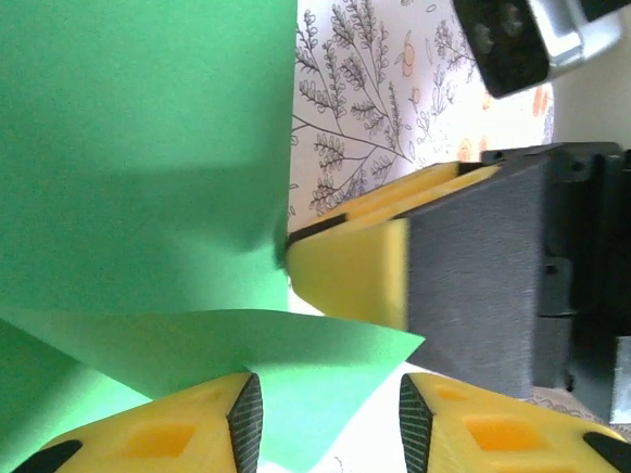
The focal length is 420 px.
The sheet at 136,139 is it farther from camera than pixel 269,288? Answer: No
Pixel 385,193 is it farther from camera than pixel 407,282? Answer: Yes
please estimate depth for pixel 348,335
Answer in a sentence. Answer: It's about 97 millimeters away.
what depth is pixel 627,162 at
Answer in a sentence. Answer: Its depth is about 110 millimeters.
Estimate the distance from the camera to pixel 623,47. Tell me briefly. Answer: Looks like 115 millimeters.
Need depth of pixel 591,216 from the camera. Tell me briefly. Answer: 105 millimeters.
What distance is there between pixel 269,288 and the sheet at 136,139? Tell me briefly. Answer: Somewhere around 66 millimeters.
